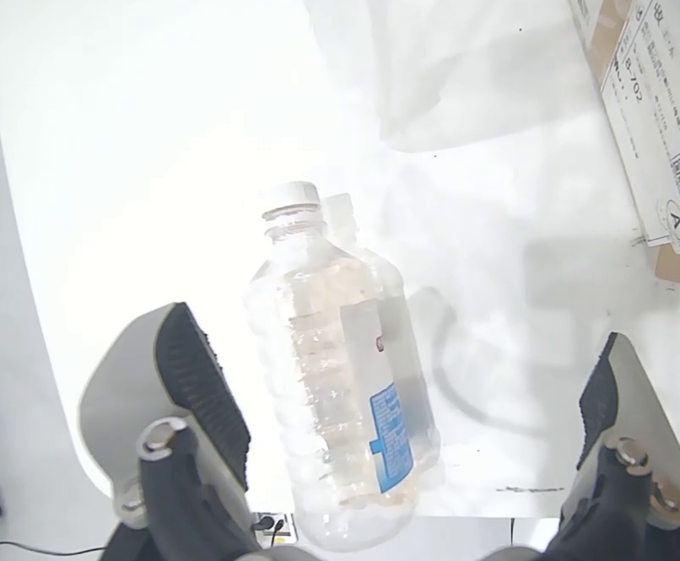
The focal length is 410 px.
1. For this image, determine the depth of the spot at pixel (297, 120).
24.4 cm
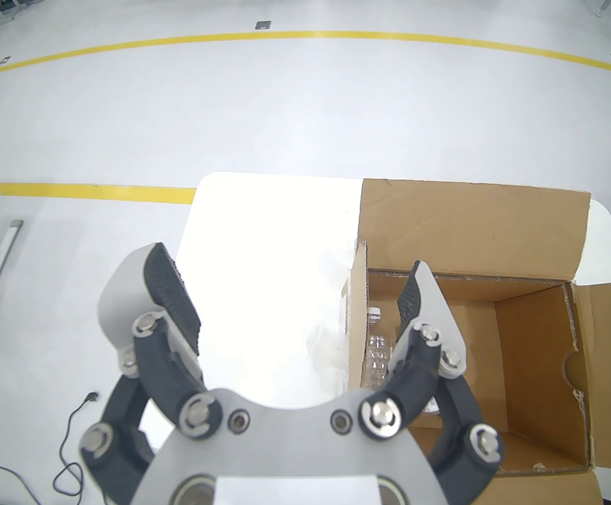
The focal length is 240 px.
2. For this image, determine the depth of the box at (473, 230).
31.5 cm
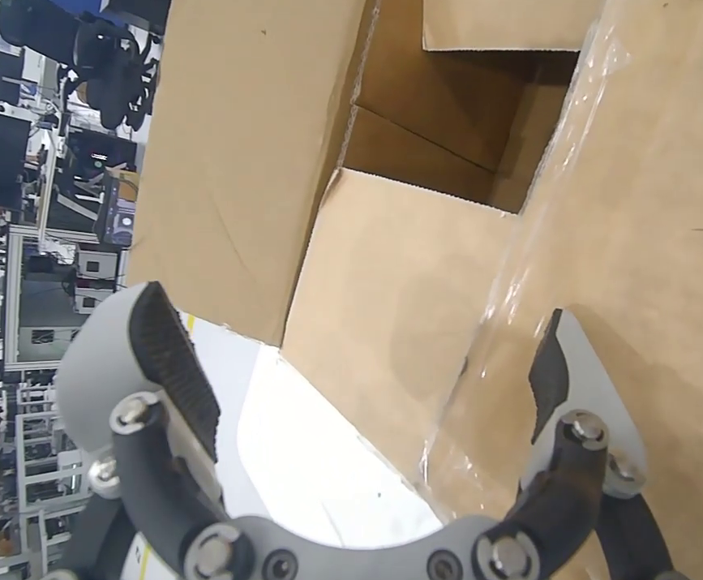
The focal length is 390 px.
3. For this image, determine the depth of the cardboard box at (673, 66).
9.8 cm
